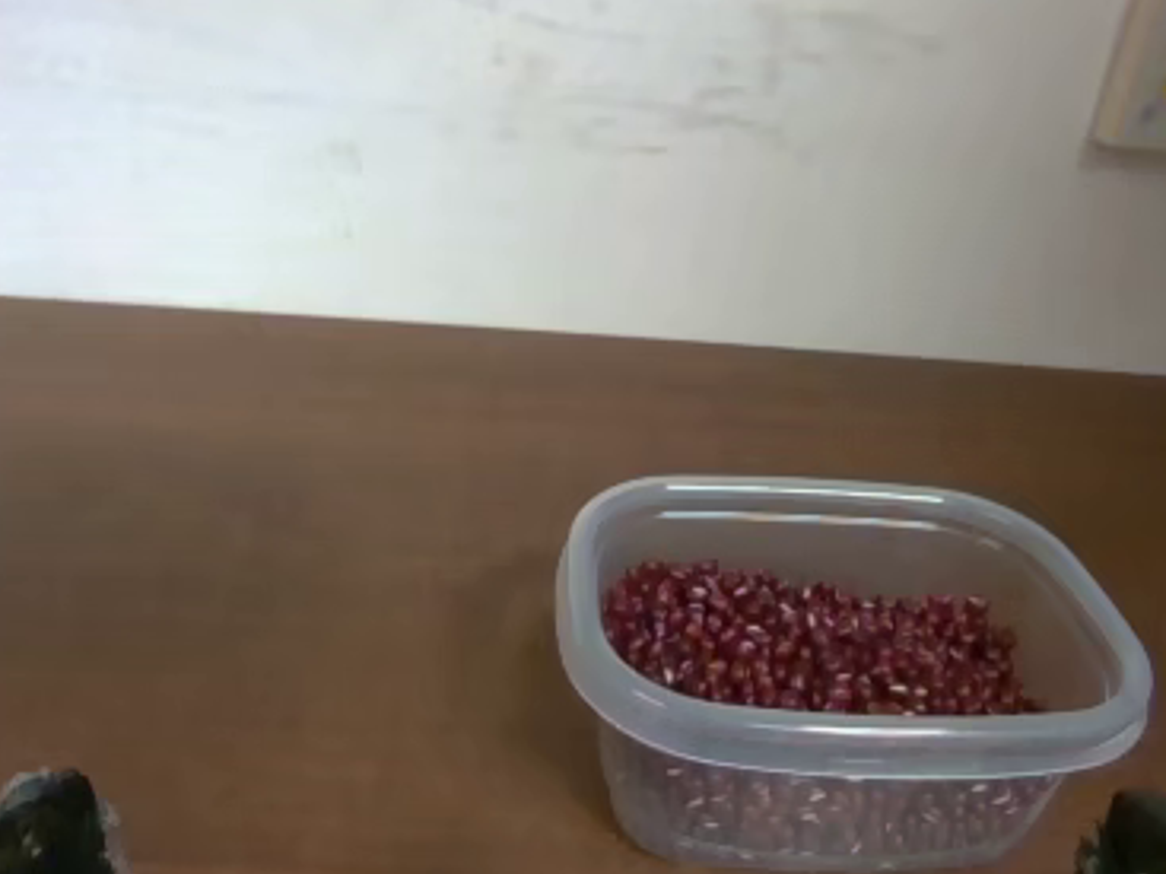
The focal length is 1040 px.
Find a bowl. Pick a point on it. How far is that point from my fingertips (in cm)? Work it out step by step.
Where the fingertips would meet: pixel (605, 832), depth: about 9.5 cm
Bowl: pixel (776, 789), depth: about 26.5 cm
Forward = object depth - fingertip depth = 26.5 - 9.5 = 17.0 cm
Right of the fingertips: about 4.4 cm
Down from the fingertips: about 5.2 cm
Total distance = sqrt(forward^2 + right^2 + down^2) = sqrt(17.0^2 + 4.4^2 + 5.2^2) = 18.3 cm
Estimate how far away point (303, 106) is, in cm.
55.8
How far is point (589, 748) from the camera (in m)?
0.334
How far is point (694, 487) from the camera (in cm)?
33.8
